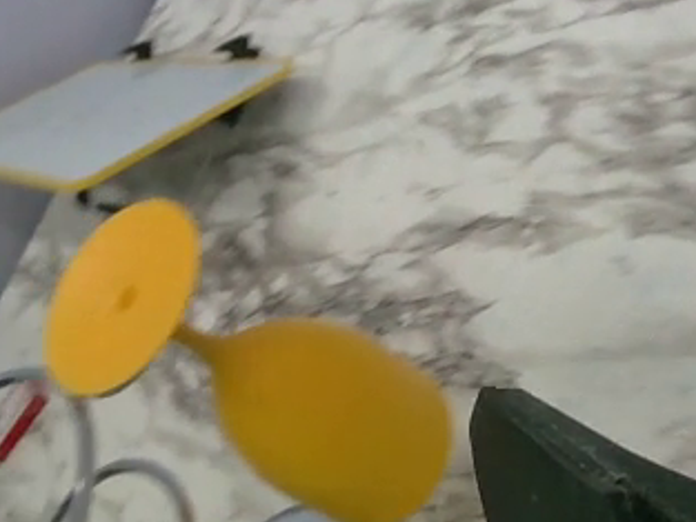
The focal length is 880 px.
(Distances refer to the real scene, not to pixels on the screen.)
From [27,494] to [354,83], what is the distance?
1.325ft

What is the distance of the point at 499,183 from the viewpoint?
53.8 centimetres

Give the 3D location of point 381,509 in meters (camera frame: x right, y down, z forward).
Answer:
(0.014, 0.107, 0.374)

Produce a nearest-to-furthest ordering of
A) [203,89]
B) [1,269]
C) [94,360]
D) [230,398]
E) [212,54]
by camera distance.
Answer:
1. [94,360]
2. [230,398]
3. [203,89]
4. [212,54]
5. [1,269]

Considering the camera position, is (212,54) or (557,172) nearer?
(557,172)

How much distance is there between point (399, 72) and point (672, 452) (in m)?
0.334

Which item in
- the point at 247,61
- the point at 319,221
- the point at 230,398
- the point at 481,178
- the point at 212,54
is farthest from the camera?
the point at 212,54

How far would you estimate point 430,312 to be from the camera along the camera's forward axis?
52.4 centimetres

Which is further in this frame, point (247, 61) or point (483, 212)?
point (247, 61)

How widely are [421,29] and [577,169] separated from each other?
0.189m

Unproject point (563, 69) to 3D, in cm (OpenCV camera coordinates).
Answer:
(12.9, -11.5, 54.9)

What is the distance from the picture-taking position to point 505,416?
0.132 m

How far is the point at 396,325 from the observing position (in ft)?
1.749

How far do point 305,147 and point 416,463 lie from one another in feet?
1.097

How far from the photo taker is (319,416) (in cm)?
34.1

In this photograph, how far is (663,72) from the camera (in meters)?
0.508

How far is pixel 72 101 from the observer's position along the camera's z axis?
0.748 m

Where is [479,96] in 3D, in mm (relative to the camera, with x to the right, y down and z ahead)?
(83, -106, 580)

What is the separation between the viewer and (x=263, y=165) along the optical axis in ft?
2.211

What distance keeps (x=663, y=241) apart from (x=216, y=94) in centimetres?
33.0

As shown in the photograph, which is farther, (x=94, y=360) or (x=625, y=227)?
(x=625, y=227)

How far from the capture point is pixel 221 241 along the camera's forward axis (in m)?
0.661

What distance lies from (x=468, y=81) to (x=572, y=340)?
0.680 ft
